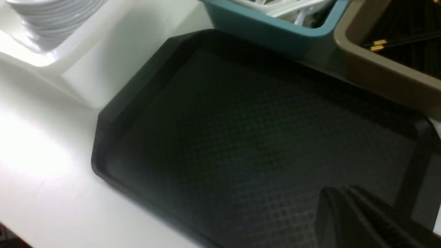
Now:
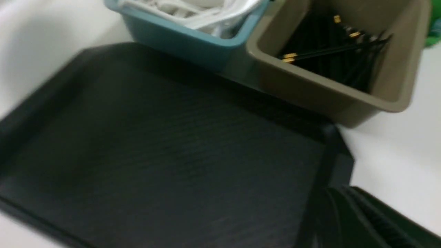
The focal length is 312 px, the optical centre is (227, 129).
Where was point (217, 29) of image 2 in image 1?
[300, 15]
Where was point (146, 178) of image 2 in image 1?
[230, 167]
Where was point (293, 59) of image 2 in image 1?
[382, 46]
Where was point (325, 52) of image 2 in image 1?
[419, 37]
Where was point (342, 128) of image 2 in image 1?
[435, 123]
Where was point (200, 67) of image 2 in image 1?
[280, 55]
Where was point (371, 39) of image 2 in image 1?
out of view
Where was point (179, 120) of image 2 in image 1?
[260, 110]
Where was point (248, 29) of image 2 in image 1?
[336, 17]
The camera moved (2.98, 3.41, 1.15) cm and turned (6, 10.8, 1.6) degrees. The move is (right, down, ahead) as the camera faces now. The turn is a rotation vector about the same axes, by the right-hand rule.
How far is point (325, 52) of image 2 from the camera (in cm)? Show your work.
Match in image 1: (419, 37)
Lens distortion: small
Corrected for the turn = (419, 37) rotated by (-6, -10.8, -1.6) degrees = (340, 74)
Disparity in y = 74 - 52 = 22 px
Pixels from centre = 74 - 129 = -55 px
Depth = (focal length * move down - pixels from centre * move ahead) / disparity = (312 * 3.41 - (-55) * 1.15) / 22 = (1063.92 - (-63.25)) / 22 = 1127.17 / 22 = 51.2 cm
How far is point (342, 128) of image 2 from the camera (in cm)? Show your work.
Match in image 1: (435, 123)
Lens distortion: small
Corrected for the turn = (435, 123) rotated by (-6, -10.8, -1.6) degrees = (359, 150)
Disparity in y = 150 - 128 = 22 px
Pixels from centre = 150 - 129 = 21 px
Depth = (focal length * move down - pixels from centre * move ahead) / disparity = (312 * 3.41 - 21 * 1.15) / 22 = (1063.92 - 24.15) / 22 = 1039.77 / 22 = 47.3 cm
